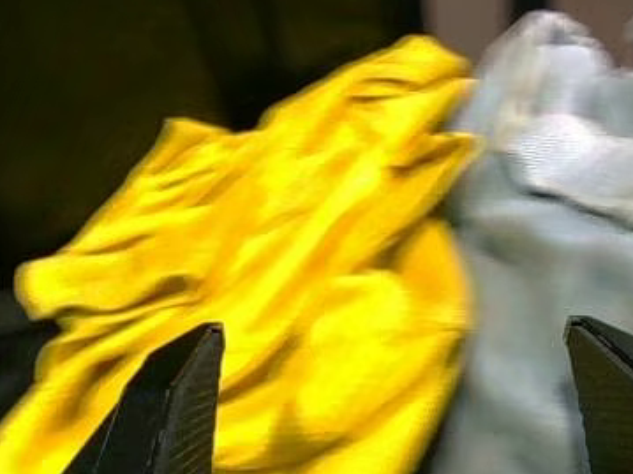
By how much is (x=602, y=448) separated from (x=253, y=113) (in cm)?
26.1

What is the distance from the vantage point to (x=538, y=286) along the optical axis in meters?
0.179

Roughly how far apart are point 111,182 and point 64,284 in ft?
0.228

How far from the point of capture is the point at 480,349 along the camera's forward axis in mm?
178

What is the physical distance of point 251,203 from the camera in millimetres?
252

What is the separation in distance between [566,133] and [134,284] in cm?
15.0

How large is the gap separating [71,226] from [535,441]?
0.760 feet

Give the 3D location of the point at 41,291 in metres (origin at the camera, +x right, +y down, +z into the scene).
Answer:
(-0.101, 0.020, 0.262)

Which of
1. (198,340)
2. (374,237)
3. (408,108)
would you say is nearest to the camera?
(198,340)

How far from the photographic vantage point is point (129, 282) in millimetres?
252

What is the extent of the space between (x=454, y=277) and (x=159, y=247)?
117mm

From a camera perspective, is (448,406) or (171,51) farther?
(171,51)

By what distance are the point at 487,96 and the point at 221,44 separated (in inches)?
4.76

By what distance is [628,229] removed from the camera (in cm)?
16.7

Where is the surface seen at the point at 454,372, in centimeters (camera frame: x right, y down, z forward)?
(3.4, 3.4, 17.7)

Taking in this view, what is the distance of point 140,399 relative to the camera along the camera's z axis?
0.087m

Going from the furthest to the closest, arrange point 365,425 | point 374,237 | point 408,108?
point 408,108 → point 374,237 → point 365,425

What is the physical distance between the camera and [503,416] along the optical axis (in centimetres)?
16.4

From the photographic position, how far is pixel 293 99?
0.321 metres

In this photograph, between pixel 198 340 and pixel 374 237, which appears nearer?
pixel 198 340

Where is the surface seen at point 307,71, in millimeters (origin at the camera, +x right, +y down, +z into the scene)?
(-4, -79, 343)

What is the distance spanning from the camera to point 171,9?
0.293m

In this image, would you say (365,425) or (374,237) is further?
(374,237)
